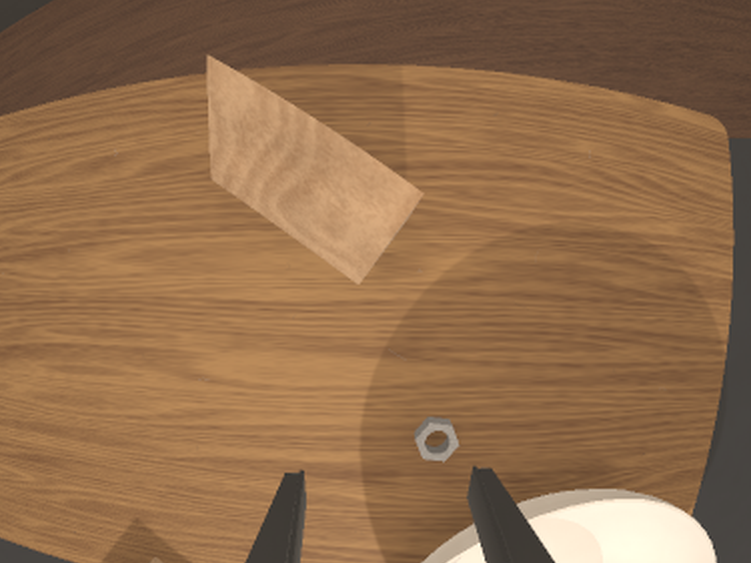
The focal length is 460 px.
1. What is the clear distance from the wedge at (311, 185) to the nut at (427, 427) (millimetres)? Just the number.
99
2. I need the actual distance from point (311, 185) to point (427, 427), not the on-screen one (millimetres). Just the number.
165
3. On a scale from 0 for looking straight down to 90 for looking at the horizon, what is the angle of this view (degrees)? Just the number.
1
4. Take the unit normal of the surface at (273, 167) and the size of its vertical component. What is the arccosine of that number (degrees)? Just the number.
62
